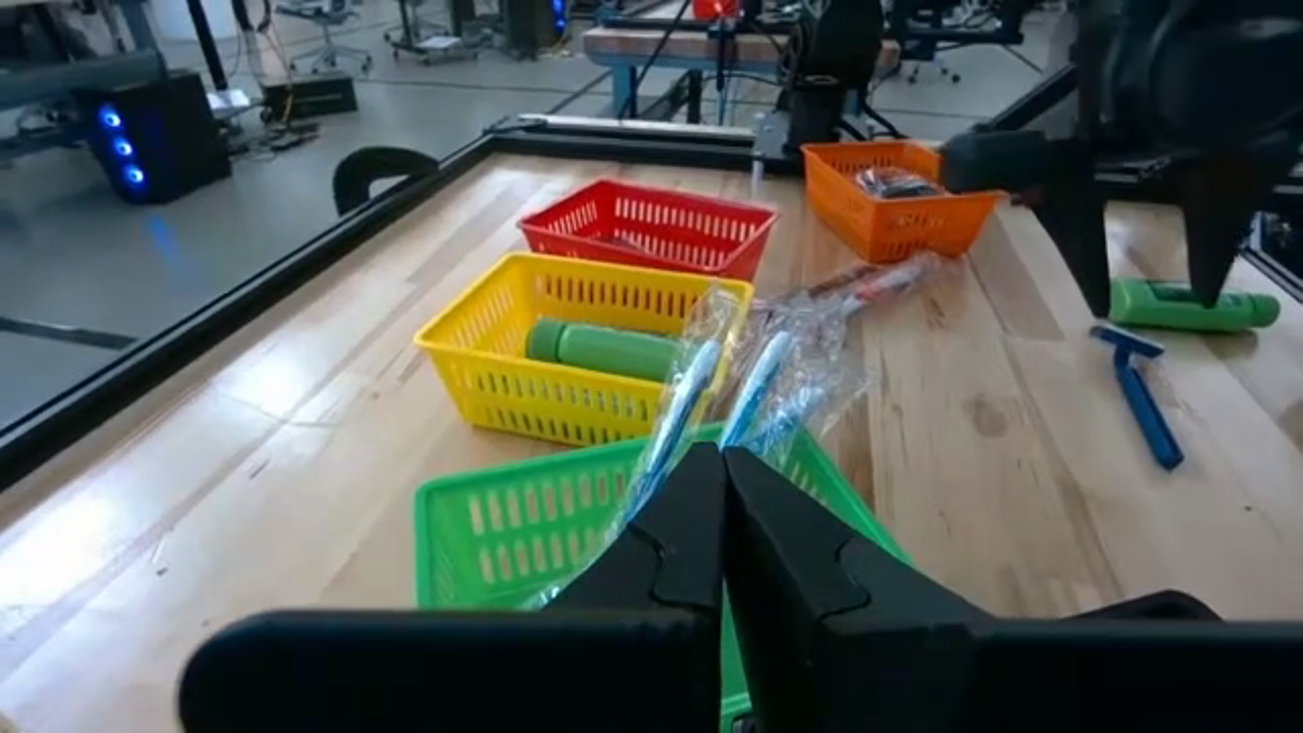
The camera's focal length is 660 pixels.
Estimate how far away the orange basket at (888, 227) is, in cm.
58.2
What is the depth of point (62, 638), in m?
0.27
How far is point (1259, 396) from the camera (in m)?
0.40
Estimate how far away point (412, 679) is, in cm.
3.5
